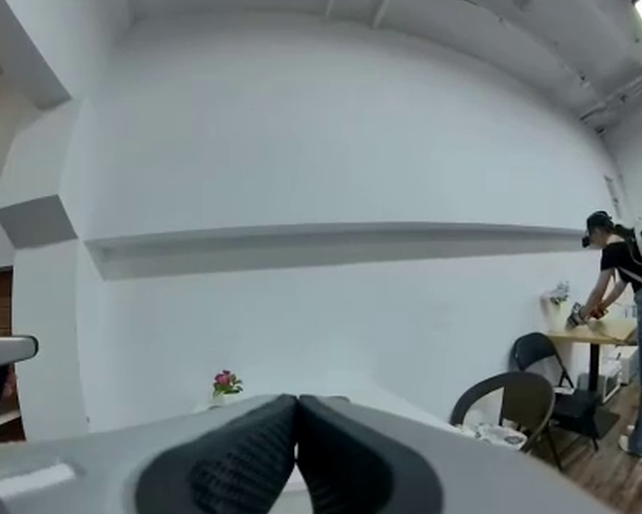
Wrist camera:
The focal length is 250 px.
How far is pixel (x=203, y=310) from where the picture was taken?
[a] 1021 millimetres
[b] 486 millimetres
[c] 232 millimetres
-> [a] 1021 millimetres
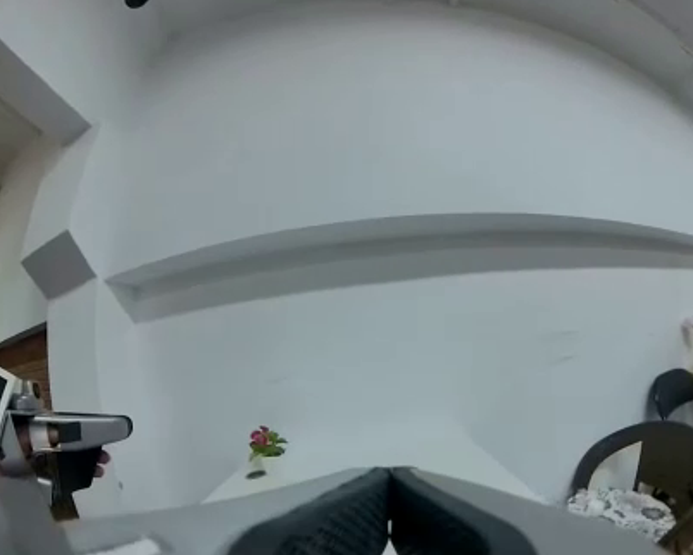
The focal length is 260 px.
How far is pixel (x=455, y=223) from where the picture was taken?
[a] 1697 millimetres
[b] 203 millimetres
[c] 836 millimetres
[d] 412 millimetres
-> [c] 836 millimetres
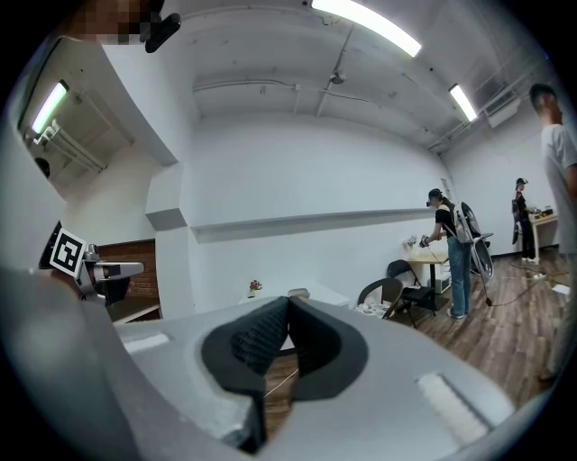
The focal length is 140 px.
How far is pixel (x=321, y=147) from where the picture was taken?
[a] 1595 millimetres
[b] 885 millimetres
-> [a] 1595 millimetres
